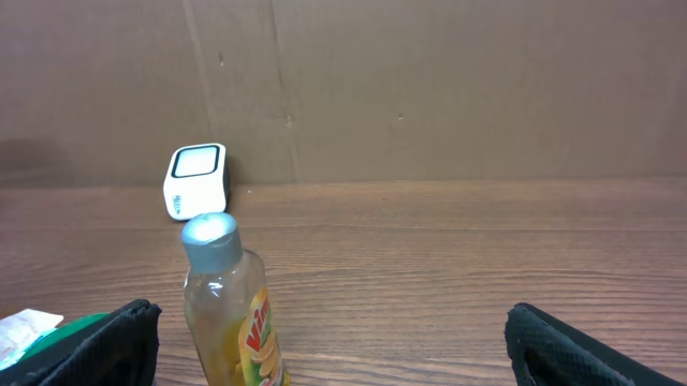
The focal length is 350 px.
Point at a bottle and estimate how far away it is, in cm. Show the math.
Pixel: (228, 309)
Edges: (186, 313), (266, 294)
Apparent size = sqrt((266 - 186)**2 + (313 - 294)**2) = 82 px
True size ~ 4.8 cm
Depth = focal length * true size / apparent size = 350 * 4.8 / 82 = 20.5 cm
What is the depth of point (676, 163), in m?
0.565
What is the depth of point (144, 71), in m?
0.606
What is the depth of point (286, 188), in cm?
64.2
